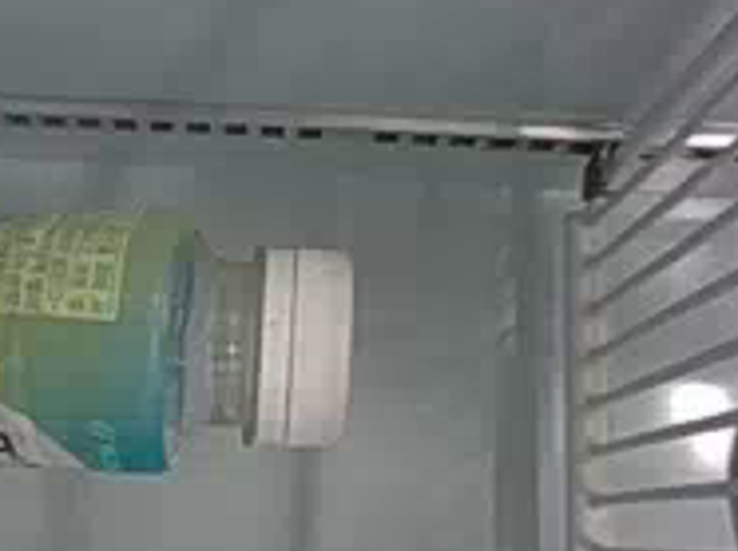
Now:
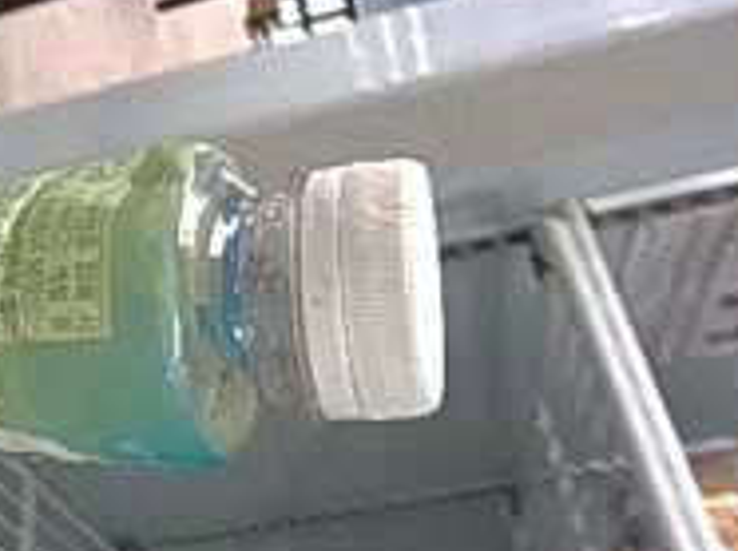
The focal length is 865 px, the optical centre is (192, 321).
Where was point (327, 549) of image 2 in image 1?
[244, 190]
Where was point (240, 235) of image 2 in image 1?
moved
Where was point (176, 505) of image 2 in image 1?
out of view
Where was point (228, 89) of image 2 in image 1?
out of view
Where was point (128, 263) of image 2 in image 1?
moved
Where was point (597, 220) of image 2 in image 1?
out of view
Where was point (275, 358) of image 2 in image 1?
moved
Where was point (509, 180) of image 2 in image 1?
out of view
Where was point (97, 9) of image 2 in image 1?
out of view
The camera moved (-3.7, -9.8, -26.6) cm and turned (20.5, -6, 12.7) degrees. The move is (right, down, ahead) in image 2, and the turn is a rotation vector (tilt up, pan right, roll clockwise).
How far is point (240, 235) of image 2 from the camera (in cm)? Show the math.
Same point in image 1: it moved, so can't triangulate
Depth ≈ 12.5 cm
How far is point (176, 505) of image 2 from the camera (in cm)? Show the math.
Same point in image 1: out of view, so can't triangulate
Depth ≈ 57.0 cm
